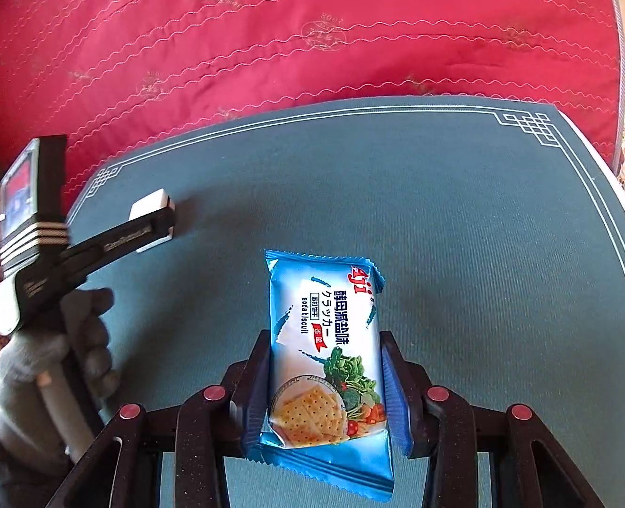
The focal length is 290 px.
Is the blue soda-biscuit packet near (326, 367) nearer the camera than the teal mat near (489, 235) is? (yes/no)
Yes.

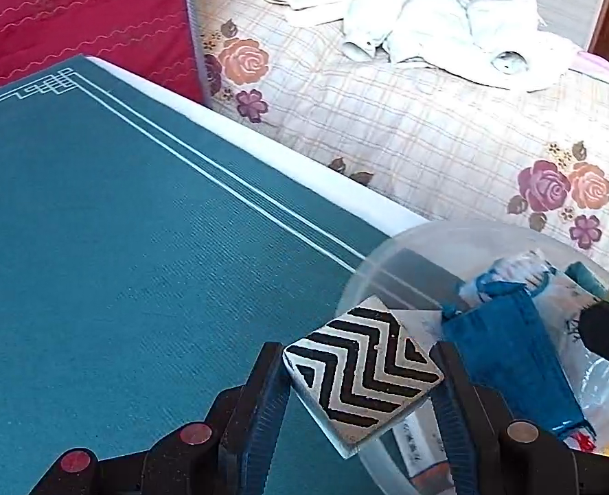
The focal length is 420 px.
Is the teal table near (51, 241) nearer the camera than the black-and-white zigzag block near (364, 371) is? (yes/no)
No.

